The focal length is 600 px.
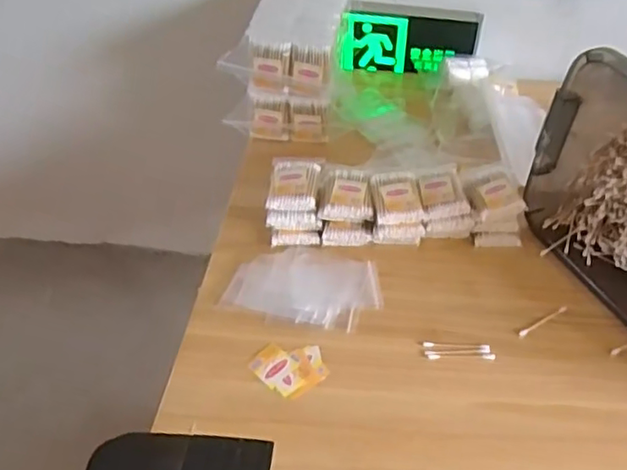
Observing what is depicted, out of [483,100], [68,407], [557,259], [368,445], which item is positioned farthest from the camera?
[68,407]

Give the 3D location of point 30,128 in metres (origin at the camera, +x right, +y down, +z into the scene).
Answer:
(-0.691, -0.264, 1.621)

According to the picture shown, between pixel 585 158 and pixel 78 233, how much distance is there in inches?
51.61

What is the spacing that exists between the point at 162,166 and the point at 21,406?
0.698 metres

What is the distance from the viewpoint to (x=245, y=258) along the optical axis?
763 mm

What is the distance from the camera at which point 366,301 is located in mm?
684

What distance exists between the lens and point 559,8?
0.927 meters

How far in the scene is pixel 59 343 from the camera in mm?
1276

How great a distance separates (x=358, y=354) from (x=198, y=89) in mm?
1150

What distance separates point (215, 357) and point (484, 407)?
11.23 inches

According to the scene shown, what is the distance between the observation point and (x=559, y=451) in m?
0.551

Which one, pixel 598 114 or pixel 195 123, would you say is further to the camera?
pixel 195 123

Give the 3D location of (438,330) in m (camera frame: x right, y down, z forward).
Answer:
(0.141, 0.107, 0.657)

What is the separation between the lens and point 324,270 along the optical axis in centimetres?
71.4

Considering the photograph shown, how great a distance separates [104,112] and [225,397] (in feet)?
3.875

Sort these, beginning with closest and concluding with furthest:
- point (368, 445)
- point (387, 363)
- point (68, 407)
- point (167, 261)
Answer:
point (368, 445)
point (387, 363)
point (68, 407)
point (167, 261)

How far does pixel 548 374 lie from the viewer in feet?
1.990

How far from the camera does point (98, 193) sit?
1.632 metres

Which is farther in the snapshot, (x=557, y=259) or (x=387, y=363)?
(x=557, y=259)

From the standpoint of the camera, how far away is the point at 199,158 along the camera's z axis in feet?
5.516

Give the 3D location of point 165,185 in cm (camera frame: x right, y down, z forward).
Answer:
(-38.7, -13.0, 168.9)

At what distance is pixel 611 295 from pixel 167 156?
1.263 metres

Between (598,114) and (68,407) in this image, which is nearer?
(598,114)
